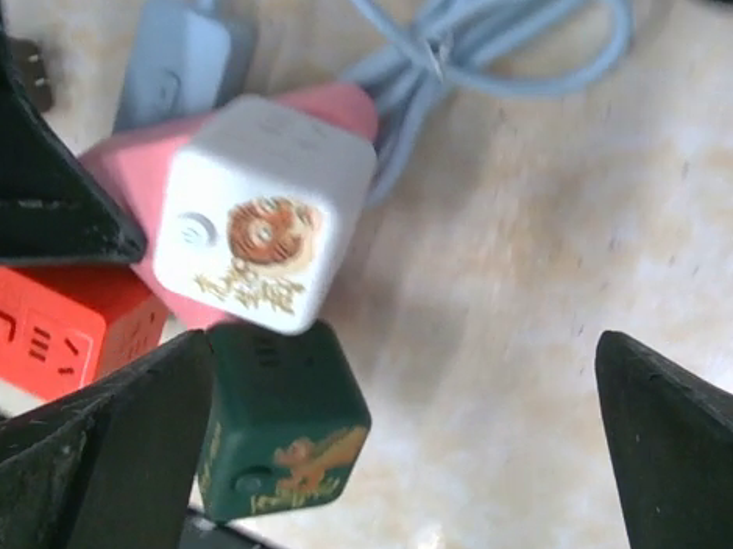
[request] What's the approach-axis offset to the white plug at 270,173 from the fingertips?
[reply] about 7.1 centimeters
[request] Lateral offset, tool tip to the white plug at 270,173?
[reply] left 4.3 centimeters
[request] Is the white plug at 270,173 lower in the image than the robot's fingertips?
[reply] no
